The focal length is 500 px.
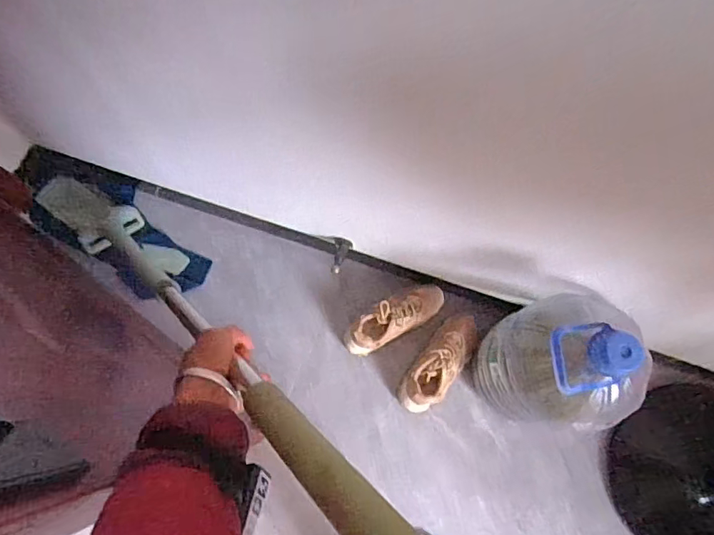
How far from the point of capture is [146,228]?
3.929ft

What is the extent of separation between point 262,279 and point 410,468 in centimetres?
54.8

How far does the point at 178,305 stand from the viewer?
64.0 cm

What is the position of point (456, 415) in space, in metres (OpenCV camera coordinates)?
(0.227, 0.338, 1.135)

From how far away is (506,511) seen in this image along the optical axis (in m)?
1.085

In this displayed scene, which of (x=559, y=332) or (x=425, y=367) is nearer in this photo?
(x=559, y=332)

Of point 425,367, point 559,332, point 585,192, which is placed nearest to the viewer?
point 559,332

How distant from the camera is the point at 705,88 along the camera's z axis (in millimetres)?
717

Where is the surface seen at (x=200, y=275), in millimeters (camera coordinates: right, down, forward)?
(-374, 20, 1195)

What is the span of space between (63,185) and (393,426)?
0.968m

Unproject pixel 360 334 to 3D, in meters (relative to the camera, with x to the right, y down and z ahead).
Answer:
(0.008, 0.144, 1.074)

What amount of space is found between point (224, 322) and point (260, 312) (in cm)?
8.6

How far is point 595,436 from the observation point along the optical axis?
3.670 feet

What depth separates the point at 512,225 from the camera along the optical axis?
0.973 metres

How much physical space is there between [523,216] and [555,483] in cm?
60.7

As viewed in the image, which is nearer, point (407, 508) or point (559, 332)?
point (559, 332)

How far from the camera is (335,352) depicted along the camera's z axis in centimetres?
116.4

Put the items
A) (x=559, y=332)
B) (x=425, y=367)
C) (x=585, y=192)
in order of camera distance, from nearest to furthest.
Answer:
1. (x=559, y=332)
2. (x=585, y=192)
3. (x=425, y=367)

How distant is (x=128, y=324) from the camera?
1.188 m

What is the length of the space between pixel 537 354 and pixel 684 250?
18.27 inches

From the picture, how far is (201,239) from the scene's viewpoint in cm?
121.6

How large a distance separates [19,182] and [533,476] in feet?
4.403

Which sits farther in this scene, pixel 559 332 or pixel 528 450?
pixel 528 450
